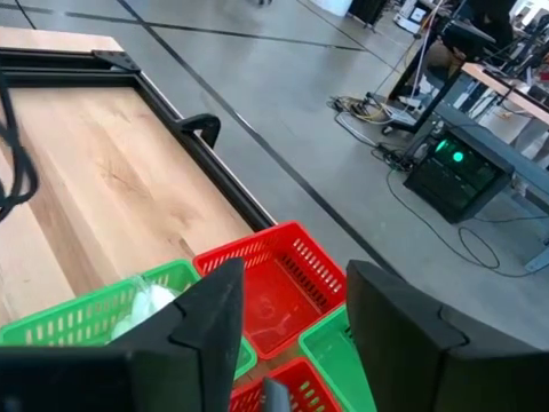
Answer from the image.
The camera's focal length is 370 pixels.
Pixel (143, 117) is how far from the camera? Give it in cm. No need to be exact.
The camera is 58 cm from pixel (143, 117).
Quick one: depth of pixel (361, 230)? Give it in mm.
Depth: 2198 mm.
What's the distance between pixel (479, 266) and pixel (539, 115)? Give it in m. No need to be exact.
Roughly 0.98 m in a straight line.
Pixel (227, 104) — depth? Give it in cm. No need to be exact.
I'd say 270 cm.
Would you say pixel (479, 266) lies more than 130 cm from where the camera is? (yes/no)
Yes
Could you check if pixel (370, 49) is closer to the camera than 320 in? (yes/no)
Yes
